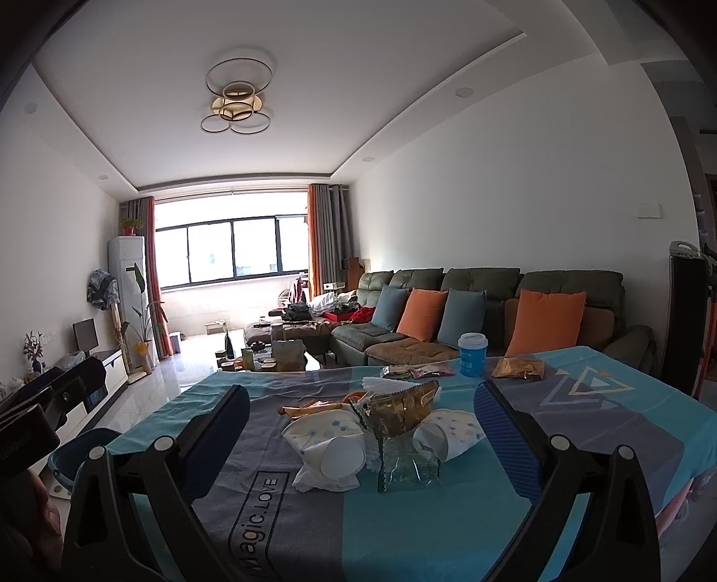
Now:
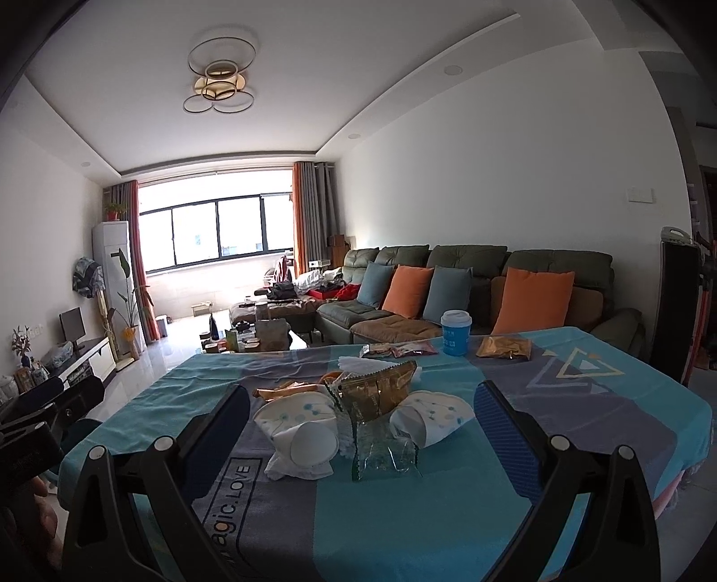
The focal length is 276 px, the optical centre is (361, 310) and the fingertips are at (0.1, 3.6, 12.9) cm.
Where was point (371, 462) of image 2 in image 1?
[396, 475]
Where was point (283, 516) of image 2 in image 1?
[312, 525]
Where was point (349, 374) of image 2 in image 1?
[374, 394]
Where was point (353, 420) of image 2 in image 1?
[379, 436]
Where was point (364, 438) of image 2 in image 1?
[390, 452]
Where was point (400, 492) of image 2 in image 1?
[423, 502]
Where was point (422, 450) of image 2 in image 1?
[444, 463]
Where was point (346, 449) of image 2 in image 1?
[372, 463]
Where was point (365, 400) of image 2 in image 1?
[391, 417]
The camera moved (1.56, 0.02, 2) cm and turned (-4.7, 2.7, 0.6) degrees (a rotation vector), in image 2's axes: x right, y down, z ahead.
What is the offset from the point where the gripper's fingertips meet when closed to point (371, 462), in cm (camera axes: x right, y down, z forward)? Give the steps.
Match in image 1: (396, 475)
Lens distortion: too large to triangulate
Depth by eye ~ 23.7 cm
Right of the camera ~ 1.0 cm
Down from the camera ~ 14.7 cm
From the fingertips = (right, down, depth) - fingertips = (1.0, 14.7, 23.7) - (0.1, 3.6, 12.9) = (0.9, 11.1, 10.8) cm
If I closed now, would that point be between the fingertips? no
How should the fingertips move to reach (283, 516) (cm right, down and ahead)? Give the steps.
Match in image 1: (312, 525)
Lens distortion: too large to triangulate
Depth by eye ~ 17.6 cm
Right of the camera ~ -6.5 cm
Down from the camera ~ 17.2 cm
From the fingertips = (right, down, depth) - fingertips = (-6.5, 17.2, 17.6) - (0.1, 3.6, 12.9) = (-6.6, 13.6, 4.7) cm
If I closed now, would that point be between the fingertips? no
